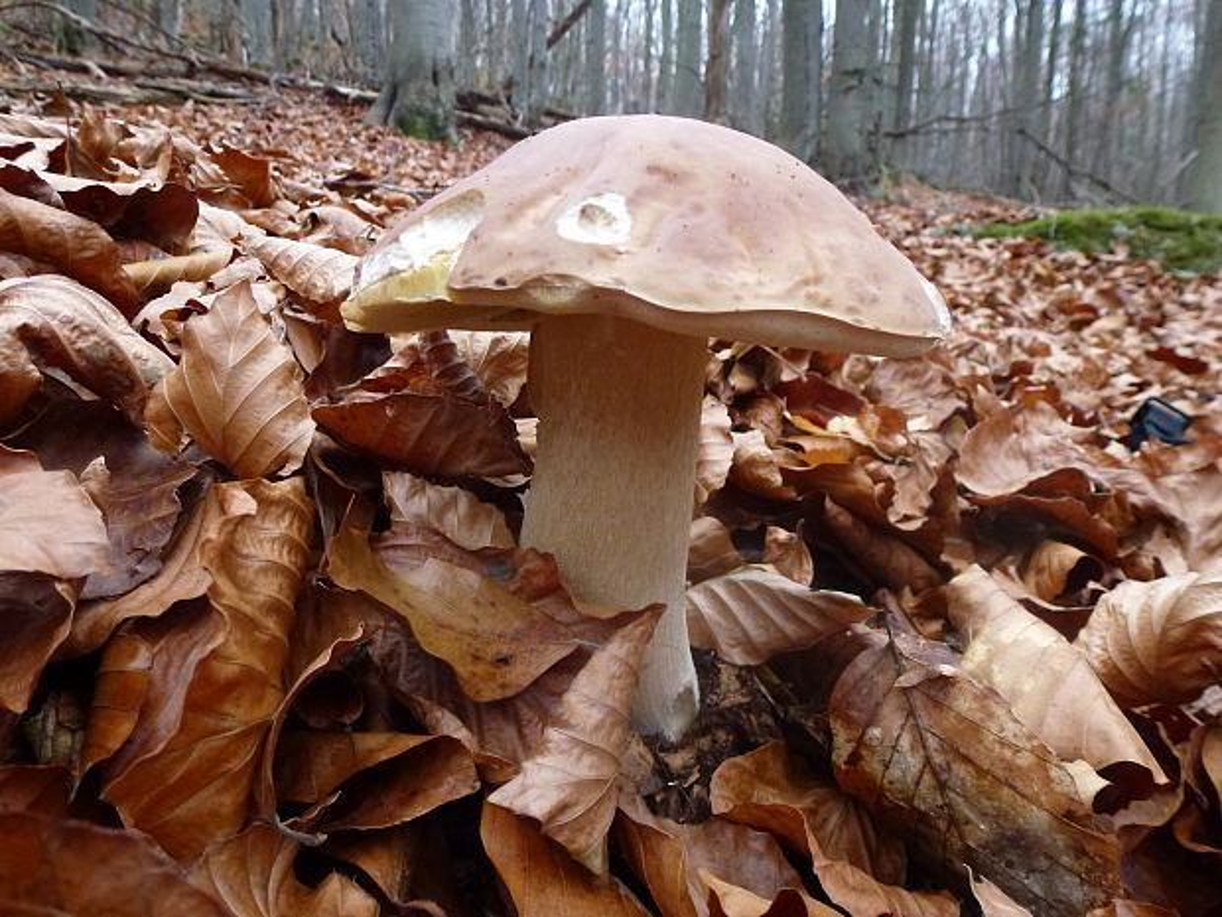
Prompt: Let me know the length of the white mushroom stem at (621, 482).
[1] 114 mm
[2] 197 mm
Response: 1

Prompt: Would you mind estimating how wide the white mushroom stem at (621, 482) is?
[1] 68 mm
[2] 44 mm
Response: 2

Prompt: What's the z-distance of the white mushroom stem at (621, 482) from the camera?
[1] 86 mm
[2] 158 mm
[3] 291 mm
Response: 3

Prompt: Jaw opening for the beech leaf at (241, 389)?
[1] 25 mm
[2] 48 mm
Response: 2

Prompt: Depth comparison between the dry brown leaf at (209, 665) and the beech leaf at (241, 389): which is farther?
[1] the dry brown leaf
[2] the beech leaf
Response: 2

